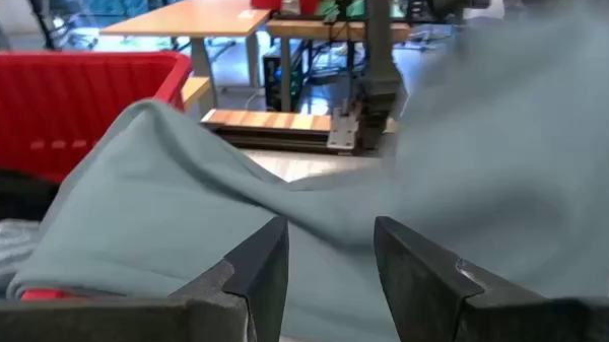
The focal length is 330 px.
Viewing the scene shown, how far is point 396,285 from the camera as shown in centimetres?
8.6

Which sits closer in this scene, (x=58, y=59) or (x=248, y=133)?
(x=58, y=59)

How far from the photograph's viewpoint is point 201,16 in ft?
6.12

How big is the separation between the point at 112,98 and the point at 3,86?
0.481 ft

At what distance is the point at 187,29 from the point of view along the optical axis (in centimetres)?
158.8

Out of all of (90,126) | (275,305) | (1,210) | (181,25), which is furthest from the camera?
(181,25)

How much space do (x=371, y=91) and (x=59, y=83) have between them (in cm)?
47.6

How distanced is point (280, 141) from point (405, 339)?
631mm

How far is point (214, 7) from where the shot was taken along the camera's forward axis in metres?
2.08

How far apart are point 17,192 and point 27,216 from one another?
30 mm

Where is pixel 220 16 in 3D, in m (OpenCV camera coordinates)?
(-0.470, -0.864, 1.839)

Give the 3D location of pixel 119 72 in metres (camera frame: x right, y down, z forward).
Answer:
(-0.254, -0.135, 0.446)

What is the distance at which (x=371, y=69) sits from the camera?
579 mm

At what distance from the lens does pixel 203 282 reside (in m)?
0.06

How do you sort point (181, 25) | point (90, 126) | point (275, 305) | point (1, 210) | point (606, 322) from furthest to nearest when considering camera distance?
point (181, 25) → point (90, 126) → point (1, 210) → point (275, 305) → point (606, 322)

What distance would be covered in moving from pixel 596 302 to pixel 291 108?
6.928ft

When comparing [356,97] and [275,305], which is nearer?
[275,305]

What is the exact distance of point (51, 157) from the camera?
50.7 centimetres

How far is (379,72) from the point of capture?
0.58 metres

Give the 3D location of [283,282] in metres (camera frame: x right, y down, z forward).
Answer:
(-0.006, 0.031, 0.091)

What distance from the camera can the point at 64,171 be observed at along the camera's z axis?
51.7 centimetres

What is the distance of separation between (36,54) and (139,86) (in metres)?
0.14

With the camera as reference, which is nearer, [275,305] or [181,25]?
[275,305]
